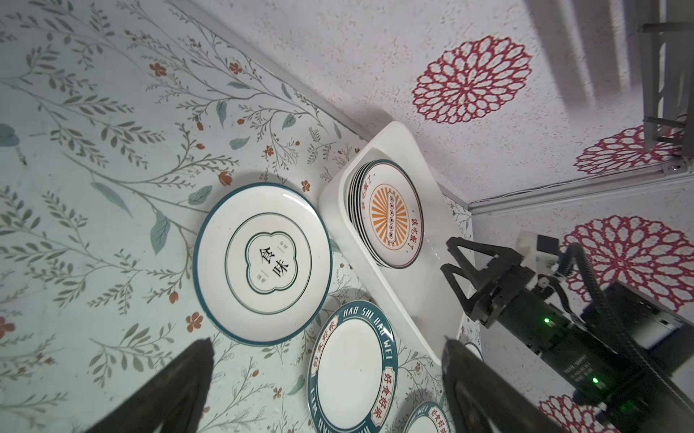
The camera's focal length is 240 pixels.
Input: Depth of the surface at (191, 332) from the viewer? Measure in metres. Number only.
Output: 0.243
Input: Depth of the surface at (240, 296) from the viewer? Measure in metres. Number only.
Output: 0.277
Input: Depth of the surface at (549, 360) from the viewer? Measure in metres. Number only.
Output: 0.265
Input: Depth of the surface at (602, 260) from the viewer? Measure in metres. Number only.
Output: 0.567
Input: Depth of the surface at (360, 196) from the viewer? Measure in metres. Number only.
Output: 0.384
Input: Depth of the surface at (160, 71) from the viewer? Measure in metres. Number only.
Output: 0.267
